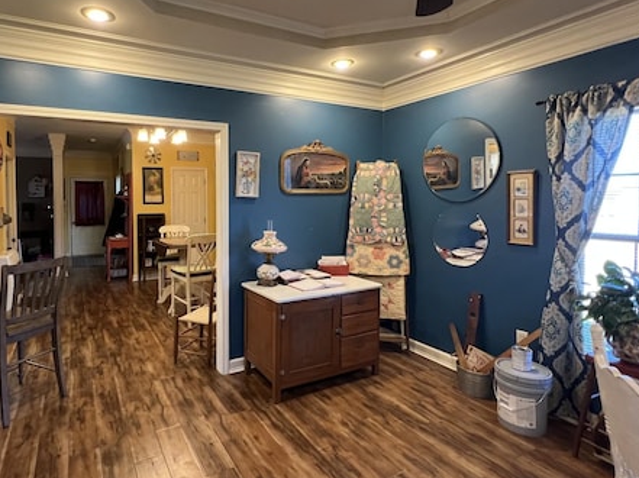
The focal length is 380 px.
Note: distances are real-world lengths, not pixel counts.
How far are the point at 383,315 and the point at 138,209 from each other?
15.2 ft

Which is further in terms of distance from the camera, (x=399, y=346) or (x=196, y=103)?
(x=399, y=346)

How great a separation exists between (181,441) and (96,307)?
10.6 ft

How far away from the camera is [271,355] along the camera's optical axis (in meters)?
2.80

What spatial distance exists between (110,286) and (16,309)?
3721 millimetres

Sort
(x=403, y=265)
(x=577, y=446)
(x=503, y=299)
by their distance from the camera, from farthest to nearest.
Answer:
(x=403, y=265)
(x=503, y=299)
(x=577, y=446)

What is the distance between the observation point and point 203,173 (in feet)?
22.6

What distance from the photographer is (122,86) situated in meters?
2.49

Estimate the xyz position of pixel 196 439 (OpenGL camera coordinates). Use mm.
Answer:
(-756, -1198, -2317)

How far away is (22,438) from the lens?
7.07ft

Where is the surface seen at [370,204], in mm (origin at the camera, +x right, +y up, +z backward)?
(442, 332, -3661)

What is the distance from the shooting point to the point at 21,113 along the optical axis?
217cm

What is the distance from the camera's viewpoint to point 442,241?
349 centimetres

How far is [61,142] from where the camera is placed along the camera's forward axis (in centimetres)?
633

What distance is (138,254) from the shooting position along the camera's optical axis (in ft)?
20.7

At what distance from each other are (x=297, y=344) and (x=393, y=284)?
1.24 meters

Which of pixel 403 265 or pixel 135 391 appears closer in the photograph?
pixel 135 391

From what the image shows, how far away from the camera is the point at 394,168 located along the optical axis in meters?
3.71

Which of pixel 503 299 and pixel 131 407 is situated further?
pixel 503 299

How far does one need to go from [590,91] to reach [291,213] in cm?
218

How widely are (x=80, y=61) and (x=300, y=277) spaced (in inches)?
88.5

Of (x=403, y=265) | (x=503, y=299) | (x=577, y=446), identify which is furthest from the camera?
(x=403, y=265)

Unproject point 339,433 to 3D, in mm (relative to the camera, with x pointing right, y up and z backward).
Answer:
(100, -1191, -2506)
